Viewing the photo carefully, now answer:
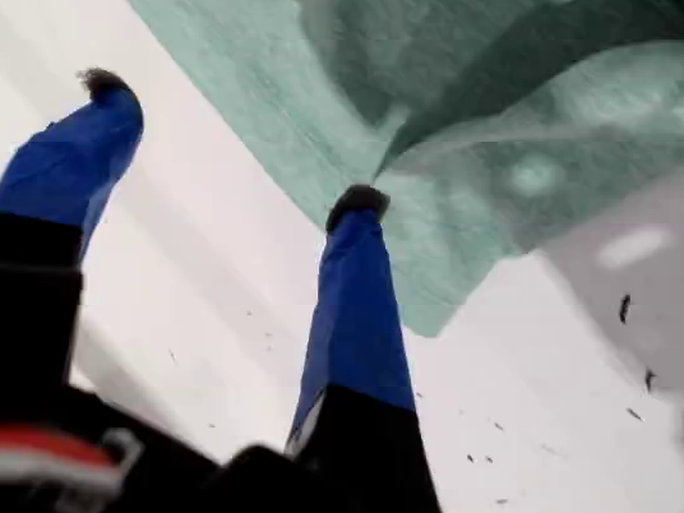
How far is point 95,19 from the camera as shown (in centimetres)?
27.2

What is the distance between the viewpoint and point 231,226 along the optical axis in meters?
0.299

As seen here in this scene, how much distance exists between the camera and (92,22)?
0.273 metres

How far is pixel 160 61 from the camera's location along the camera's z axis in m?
0.268

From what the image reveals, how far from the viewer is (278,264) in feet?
0.964

